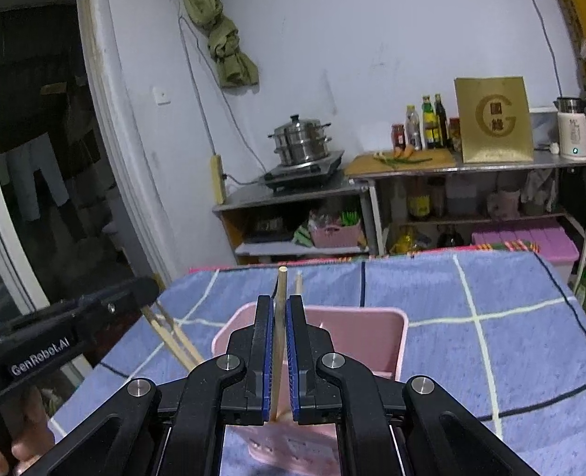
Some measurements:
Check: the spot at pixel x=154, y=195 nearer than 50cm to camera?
no
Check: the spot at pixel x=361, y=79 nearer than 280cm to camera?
yes
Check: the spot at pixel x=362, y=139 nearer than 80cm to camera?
no
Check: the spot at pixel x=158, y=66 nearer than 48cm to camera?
no
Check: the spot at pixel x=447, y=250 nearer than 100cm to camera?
yes
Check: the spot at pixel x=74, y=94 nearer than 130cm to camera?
no
